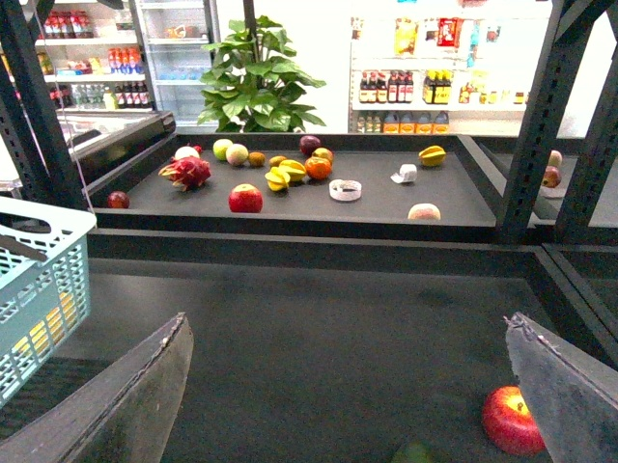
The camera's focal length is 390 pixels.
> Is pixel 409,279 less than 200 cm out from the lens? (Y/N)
Y.
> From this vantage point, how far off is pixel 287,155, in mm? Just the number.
1501
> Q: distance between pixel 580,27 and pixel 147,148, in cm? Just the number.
132.5
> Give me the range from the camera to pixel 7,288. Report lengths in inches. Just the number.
16.6
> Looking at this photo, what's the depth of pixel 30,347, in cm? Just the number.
49.6
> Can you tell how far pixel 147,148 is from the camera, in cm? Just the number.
142.7
